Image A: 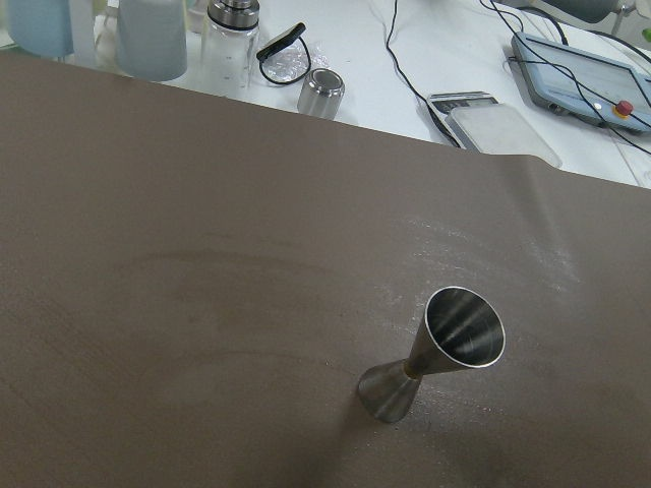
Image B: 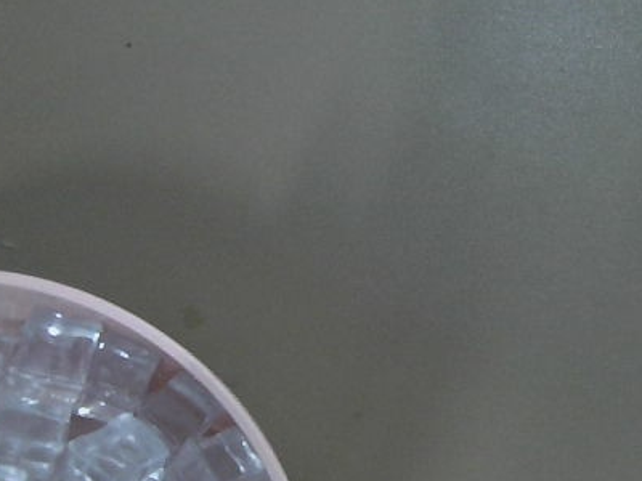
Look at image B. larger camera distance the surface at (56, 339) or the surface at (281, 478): the surface at (56, 339)
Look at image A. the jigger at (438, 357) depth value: 25 cm
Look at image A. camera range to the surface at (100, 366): 30 cm
